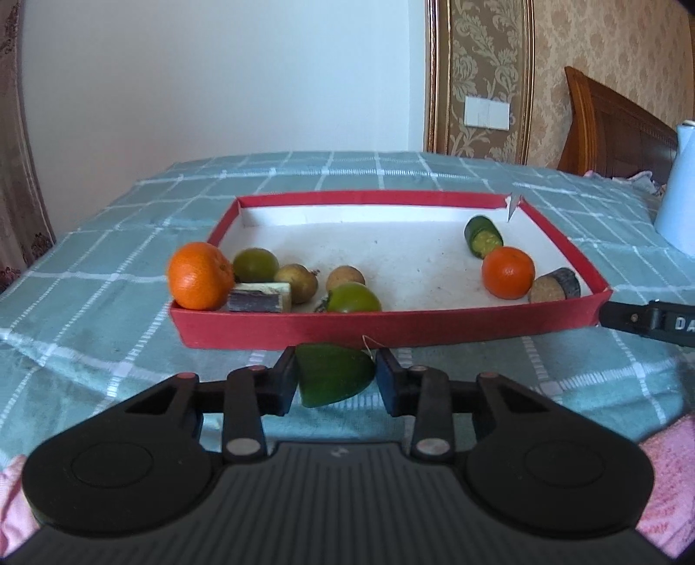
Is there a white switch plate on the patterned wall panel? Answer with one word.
Yes
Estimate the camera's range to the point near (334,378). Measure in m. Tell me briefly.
Maybe 0.137 m.
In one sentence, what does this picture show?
A black gripper holds a dark green piece in front of a red and white box of assorted produce on a striped blue-green cloth.
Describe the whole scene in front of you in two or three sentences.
A shallow red-rimmed box with a white interior sits on a blue-green cloth with pale stripes, holding several round fruits or vegetables and a few cut pieces. In the foreground, black gripper jaws hold a dark green piece in front of the box. Behind are a plain pale wall, a patterned wall panel with a white switch plate, and a dark wooden furniture piece.
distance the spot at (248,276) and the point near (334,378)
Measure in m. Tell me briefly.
0.112 m or so.
